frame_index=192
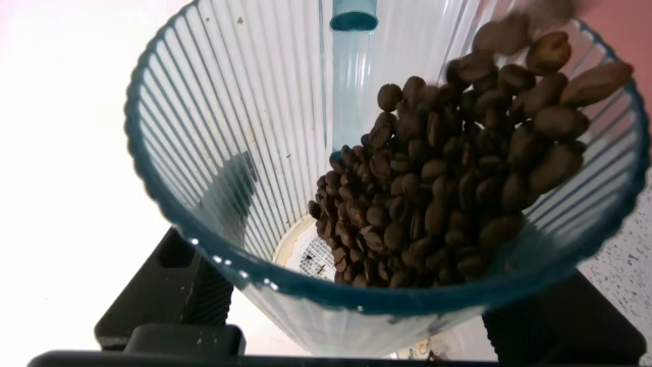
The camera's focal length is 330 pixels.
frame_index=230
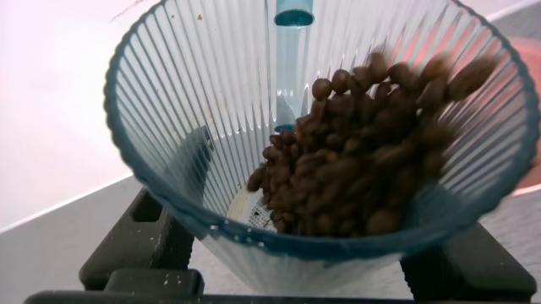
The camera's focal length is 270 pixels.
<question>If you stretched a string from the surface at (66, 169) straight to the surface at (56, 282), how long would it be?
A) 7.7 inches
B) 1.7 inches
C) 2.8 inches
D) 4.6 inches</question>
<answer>A)</answer>
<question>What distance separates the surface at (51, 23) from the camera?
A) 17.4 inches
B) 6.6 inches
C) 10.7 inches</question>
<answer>C)</answer>
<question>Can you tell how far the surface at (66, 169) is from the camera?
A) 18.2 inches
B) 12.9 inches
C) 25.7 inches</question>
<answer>A)</answer>
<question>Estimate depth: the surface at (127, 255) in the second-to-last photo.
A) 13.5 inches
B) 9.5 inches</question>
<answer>A)</answer>
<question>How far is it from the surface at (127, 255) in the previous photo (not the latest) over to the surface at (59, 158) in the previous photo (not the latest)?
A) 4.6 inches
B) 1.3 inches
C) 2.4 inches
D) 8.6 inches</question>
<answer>A)</answer>
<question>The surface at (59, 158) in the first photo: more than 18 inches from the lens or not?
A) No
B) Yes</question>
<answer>A)</answer>
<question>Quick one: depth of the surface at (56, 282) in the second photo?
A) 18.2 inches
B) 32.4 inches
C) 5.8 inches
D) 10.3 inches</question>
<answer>A)</answer>
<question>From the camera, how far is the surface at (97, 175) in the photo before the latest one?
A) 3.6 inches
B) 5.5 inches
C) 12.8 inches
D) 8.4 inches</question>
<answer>C)</answer>
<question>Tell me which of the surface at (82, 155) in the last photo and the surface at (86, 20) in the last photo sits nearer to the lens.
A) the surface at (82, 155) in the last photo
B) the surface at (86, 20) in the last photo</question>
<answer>B)</answer>
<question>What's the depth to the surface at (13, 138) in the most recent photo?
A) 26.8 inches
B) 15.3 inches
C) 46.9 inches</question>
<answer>B)</answer>
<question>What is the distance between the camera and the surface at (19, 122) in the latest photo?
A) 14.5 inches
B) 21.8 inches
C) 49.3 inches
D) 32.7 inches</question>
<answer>A)</answer>
